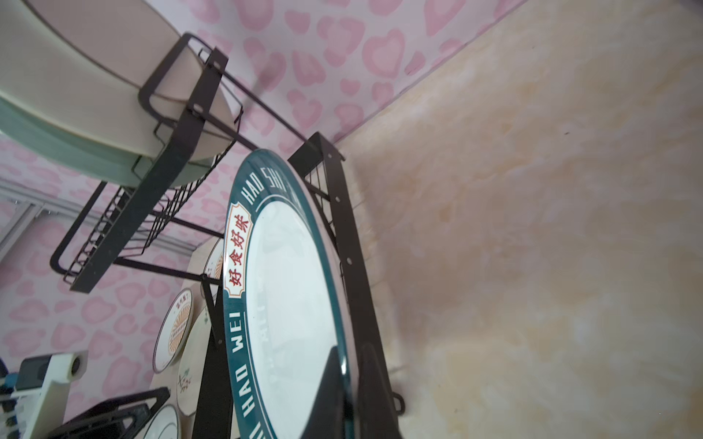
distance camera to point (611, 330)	17 cm.
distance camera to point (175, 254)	89 cm.
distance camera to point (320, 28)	38 cm.
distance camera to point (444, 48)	40 cm.
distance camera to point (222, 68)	28 cm.
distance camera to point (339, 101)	48 cm.
